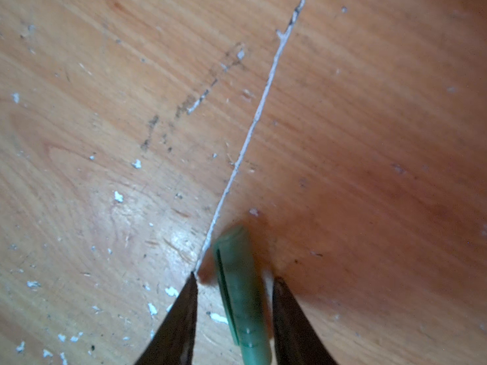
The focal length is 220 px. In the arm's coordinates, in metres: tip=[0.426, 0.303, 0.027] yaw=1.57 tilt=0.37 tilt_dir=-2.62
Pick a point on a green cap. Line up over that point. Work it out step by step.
Green cap: pixel (240, 293)
Spot straight below the gripper: (232, 289)
Offset right in the picture ≈ 0.004 m
Offset up in the picture ≈ 0.001 m
Picture right, in the arm's axes = (cos(yaw), sin(yaw)) = (cos(1.57), sin(1.57)) = (0.001, 1.000)
Picture up, in the arm's axes = (-sin(yaw), cos(yaw)) = (-1.000, 0.001)
Move = offset right × picture right + offset up × picture up = 0.004 × (0.001, 1.000) + 0.001 × (-1.000, 0.001) = (-0.001, 0.004) m
Target = tip + move = (0.426, 0.303) + (-0.001, 0.004) = (0.425, 0.307) m
Distance to move = √((-0.001)² + 0.004²) = 0.004 m
Lined up before the move (within 0.02 m)? 0.004 < 0.02, so yes
